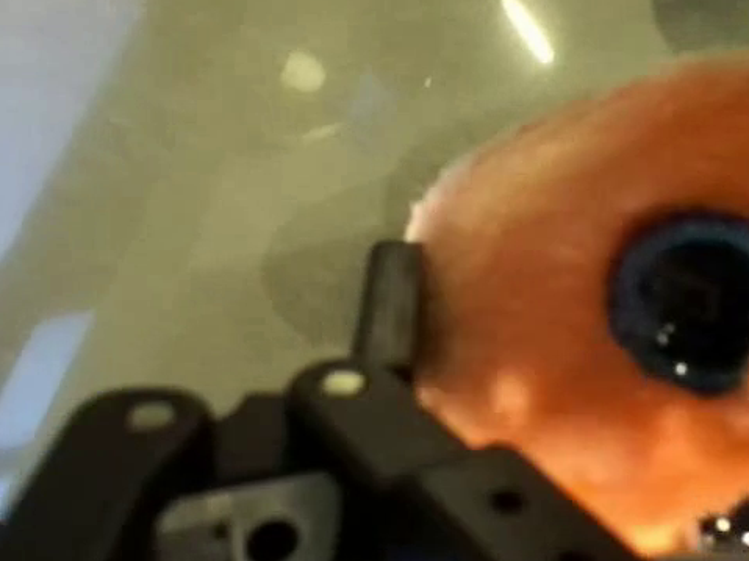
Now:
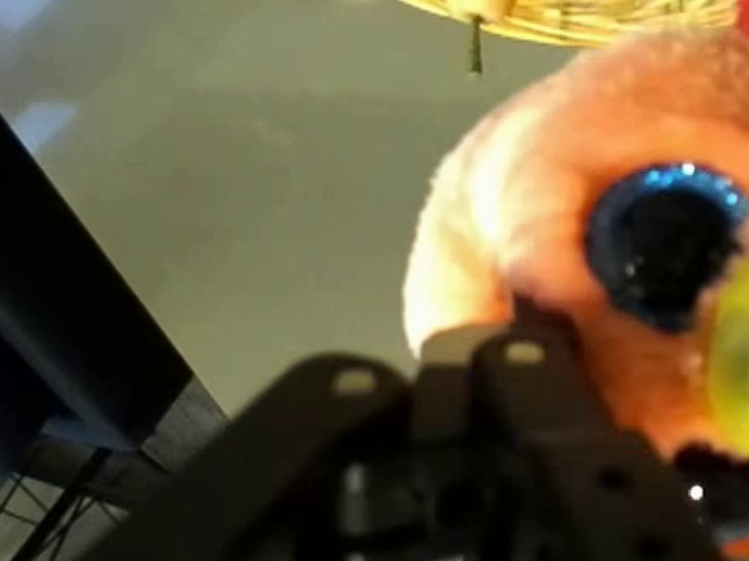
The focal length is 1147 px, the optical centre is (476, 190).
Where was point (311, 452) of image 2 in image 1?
on the gripper
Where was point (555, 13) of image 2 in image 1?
out of view
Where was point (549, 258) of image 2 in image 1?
moved
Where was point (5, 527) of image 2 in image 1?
out of view
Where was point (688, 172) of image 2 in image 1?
moved
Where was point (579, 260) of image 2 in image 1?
moved
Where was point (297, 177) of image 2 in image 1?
out of view
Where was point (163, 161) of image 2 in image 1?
out of view
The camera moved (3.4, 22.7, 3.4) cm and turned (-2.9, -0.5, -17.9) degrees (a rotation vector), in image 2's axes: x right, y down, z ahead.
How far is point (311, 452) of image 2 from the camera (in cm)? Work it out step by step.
Match in image 1: it moves with the camera, so can't triangulate
Estimated depth ≈ 10.6 cm
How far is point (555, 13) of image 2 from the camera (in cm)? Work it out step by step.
Match in image 1: out of view, so can't triangulate
Estimated depth ≈ 39.6 cm
